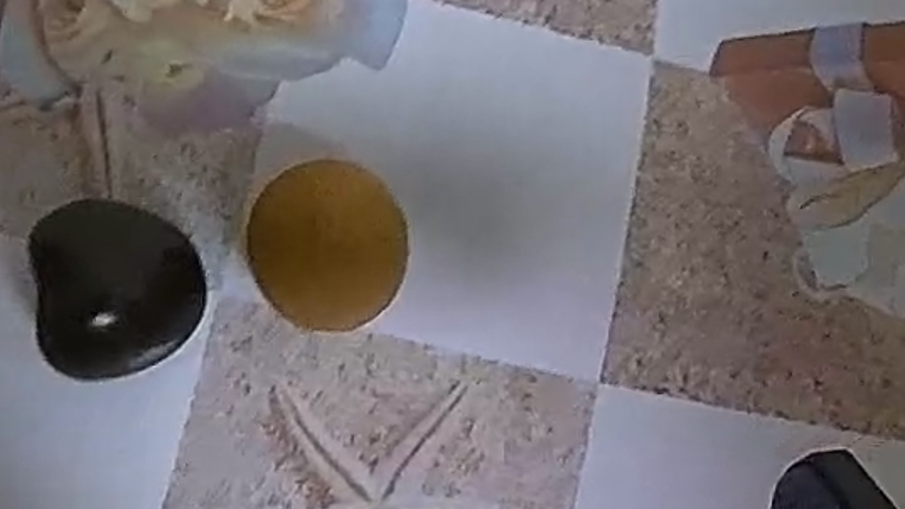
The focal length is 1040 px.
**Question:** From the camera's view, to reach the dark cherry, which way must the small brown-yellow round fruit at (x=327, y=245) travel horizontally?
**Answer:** Left.

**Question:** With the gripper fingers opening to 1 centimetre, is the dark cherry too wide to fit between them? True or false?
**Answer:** True.

